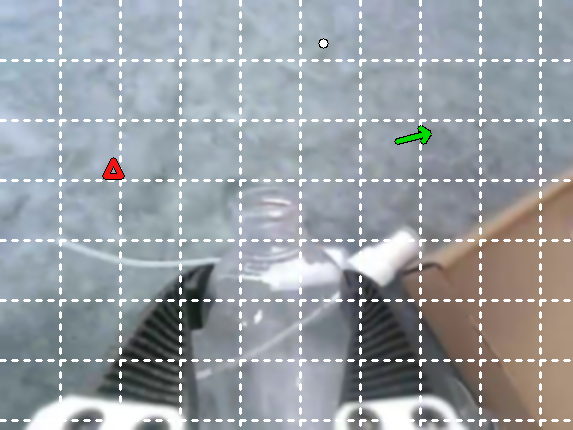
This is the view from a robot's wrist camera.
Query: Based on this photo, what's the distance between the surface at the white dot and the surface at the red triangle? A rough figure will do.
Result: 0.18 meters
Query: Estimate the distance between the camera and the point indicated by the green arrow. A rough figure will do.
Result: 0.30 meters
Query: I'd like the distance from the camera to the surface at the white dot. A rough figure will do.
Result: 0.32 meters
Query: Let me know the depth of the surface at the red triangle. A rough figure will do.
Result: 0.27 meters
